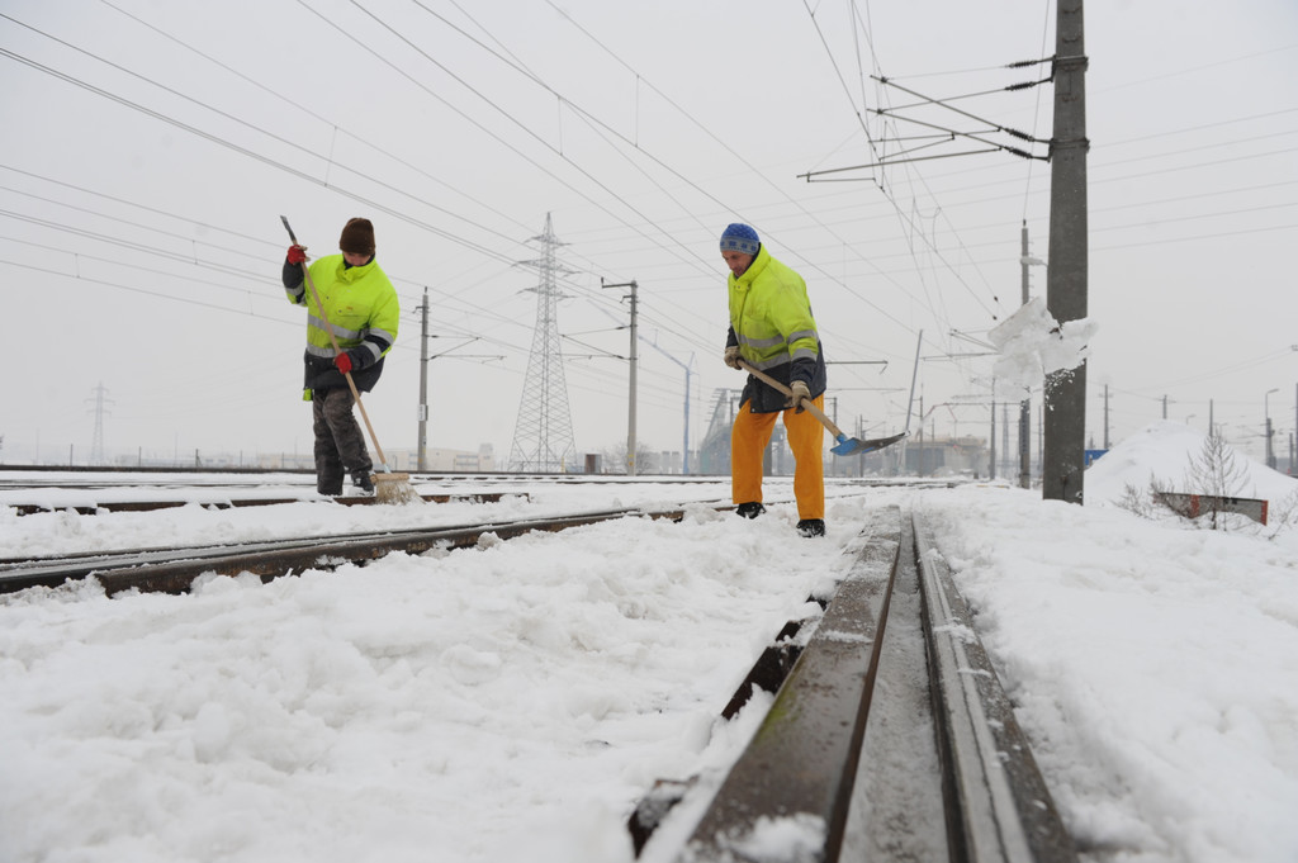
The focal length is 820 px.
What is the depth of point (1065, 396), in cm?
653.5
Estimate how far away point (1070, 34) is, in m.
6.754
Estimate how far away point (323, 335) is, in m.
5.003
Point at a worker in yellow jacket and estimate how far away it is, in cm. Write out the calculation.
Location: (780, 359)
Endpoints: (752, 228), (799, 532)
Size in pixels = √((799 − 752)² + (532 − 228)²) = 308 px
Real size ≈ 173.7 cm
Depth = focal length × real size / size in pixels = 820 × 173.7 / 308 = 462.4 cm
